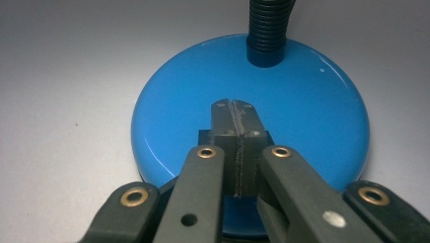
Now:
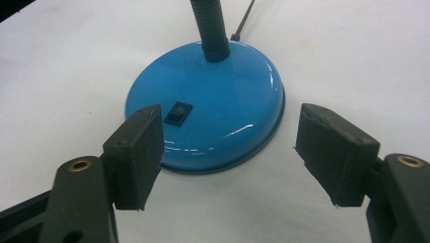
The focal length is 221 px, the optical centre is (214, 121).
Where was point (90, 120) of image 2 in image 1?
[77, 137]
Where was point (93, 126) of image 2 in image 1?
[81, 146]
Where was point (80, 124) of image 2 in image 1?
[61, 141]
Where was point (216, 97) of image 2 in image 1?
[276, 124]
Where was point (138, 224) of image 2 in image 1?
out of view
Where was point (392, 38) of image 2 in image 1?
out of view
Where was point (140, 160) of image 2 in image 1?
on the gripper
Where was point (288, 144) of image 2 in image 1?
hidden
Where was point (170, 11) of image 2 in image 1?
out of view
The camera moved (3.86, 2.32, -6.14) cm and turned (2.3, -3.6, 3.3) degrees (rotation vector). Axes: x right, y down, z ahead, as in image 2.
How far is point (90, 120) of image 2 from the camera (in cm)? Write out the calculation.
In image 1: (77, 137)
Lens distortion: small
Corrected for the turn = (77, 137) rotated by (-2.3, 3.6, -3.3) degrees = (96, 152)
Parallax in y = 152 - 120 = 32 px
Pixels from centre = 152 - 121 = 31 px
Depth = (focal length · move down - pixels from centre · move ahead) / parallax = (221 · 2.32 - 31 · (-6.14)) / 32 = (512.72 - (-190.34)) / 32 = 703.06 / 32 = 22.0 cm
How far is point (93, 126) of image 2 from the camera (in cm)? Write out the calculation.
In image 1: (81, 146)
Lens distortion: small
Corrected for the turn = (81, 146) rotated by (-2.3, 3.6, -3.3) degrees = (100, 161)
Parallax in y = 161 - 126 = 35 px
Pixels from centre = 161 - 121 = 40 px
Depth = (focal length · move down - pixels from centre · move ahead) / parallax = (221 · 2.32 - 40 · (-6.14)) / 35 = (512.72 - (-245.6)) / 35 = 758.32 / 35 = 21.7 cm
